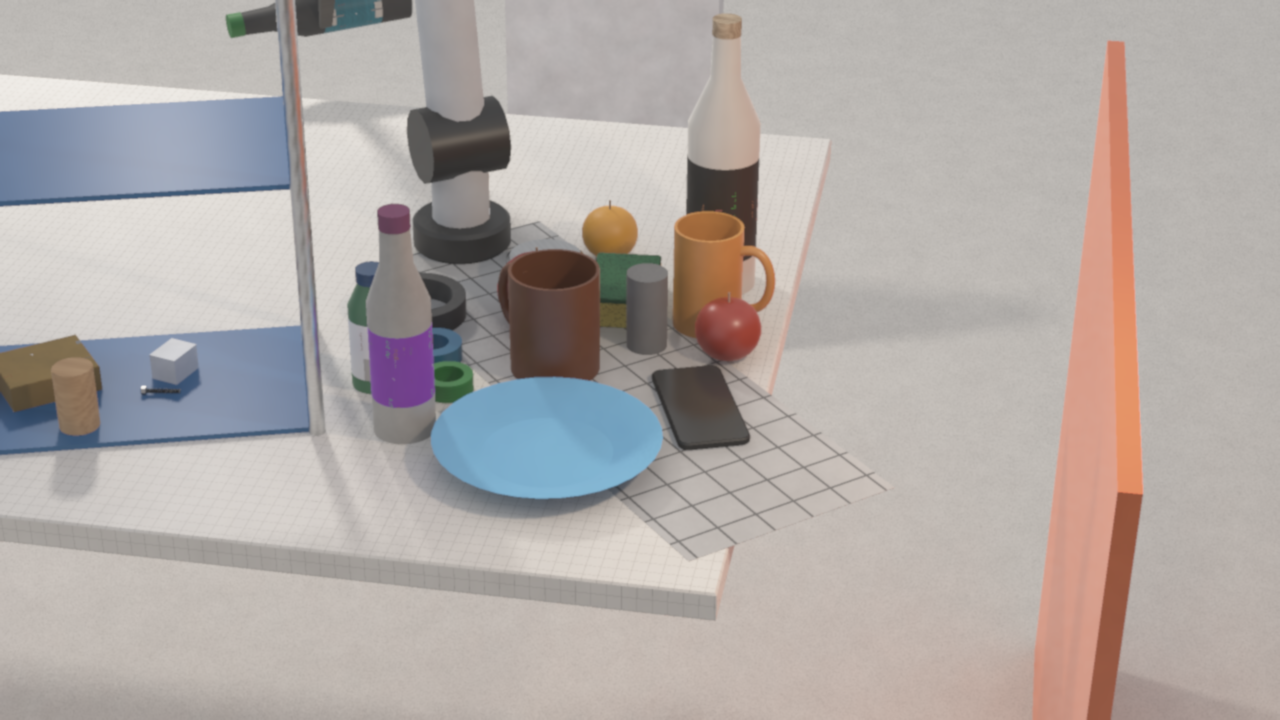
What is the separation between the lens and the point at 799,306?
12.842 ft

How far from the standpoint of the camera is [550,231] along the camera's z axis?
97.48 inches

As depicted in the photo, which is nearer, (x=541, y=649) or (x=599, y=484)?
(x=599, y=484)

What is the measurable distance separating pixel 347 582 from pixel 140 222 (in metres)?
0.84

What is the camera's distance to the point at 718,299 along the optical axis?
2.21m

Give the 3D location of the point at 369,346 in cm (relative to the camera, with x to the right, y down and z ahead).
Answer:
(-25.3, -1.3, 204.5)

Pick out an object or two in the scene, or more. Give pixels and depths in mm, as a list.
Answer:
- bottle (726, 141): 2250 mm

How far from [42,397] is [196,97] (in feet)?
2.57

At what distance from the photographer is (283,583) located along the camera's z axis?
316.3 cm

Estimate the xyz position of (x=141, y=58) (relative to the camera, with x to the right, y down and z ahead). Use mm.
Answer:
(-1121, -678, 4922)

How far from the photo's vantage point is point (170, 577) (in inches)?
124.94

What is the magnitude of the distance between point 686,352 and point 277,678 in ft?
3.32

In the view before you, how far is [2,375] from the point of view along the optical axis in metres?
2.12

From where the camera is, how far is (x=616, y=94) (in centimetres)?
354.2

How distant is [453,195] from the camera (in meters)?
2.38

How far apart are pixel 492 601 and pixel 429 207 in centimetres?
85.4

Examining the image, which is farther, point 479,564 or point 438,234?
point 438,234

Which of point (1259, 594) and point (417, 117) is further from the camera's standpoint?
point (1259, 594)
